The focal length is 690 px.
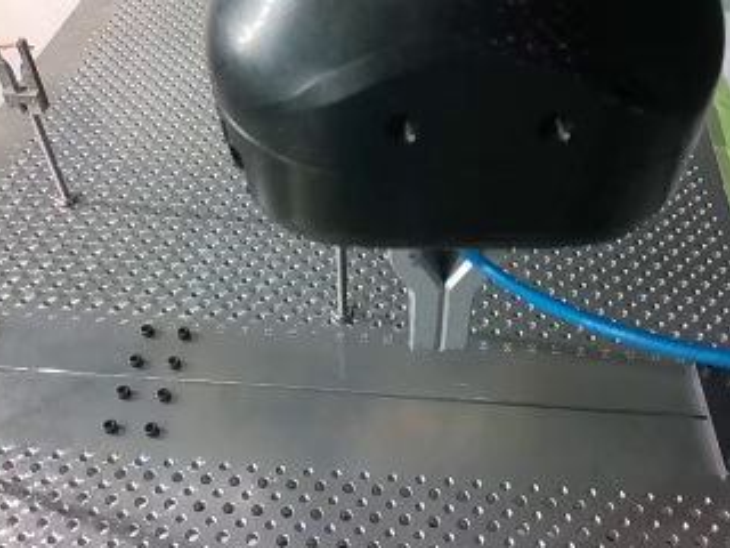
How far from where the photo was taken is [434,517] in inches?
18.52

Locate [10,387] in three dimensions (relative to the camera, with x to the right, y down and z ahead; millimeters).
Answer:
(-273, 87, 542)

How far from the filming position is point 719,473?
0.49 m

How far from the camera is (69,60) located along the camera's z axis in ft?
2.86

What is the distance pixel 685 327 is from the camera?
1.914ft

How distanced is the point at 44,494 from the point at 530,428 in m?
0.35

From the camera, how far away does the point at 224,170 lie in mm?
728

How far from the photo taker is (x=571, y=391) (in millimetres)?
540

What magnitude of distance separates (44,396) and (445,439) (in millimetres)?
307

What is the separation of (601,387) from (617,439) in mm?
47

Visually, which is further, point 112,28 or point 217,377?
point 112,28

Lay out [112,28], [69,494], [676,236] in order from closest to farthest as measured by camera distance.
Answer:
[69,494] → [676,236] → [112,28]

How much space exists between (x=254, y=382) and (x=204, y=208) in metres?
0.22

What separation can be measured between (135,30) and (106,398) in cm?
57.4

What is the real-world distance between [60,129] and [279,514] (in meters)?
0.52

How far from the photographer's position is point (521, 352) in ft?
1.86

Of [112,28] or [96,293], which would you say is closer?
[96,293]

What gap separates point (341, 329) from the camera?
23.04 inches

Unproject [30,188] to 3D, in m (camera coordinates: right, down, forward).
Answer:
(-0.331, -0.084, 0.703)

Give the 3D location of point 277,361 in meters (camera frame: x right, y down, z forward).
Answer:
(-0.071, 0.071, 0.562)

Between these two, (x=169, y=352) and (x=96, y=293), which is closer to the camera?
(x=169, y=352)

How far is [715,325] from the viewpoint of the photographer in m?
0.59

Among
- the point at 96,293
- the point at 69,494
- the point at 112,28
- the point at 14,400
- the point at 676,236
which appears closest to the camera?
the point at 69,494
